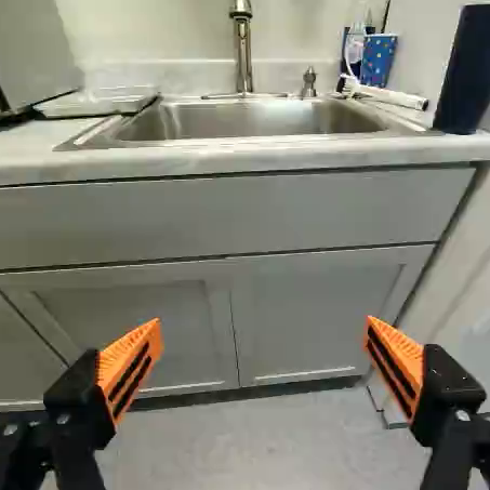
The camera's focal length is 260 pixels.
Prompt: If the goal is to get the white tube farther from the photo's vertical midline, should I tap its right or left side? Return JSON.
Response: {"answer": "left"}

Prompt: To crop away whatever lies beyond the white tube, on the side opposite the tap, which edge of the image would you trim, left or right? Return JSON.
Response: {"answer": "right"}

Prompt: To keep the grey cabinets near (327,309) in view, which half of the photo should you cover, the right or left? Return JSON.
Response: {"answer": "left"}

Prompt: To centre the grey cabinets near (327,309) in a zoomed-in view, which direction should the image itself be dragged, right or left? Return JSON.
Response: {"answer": "left"}

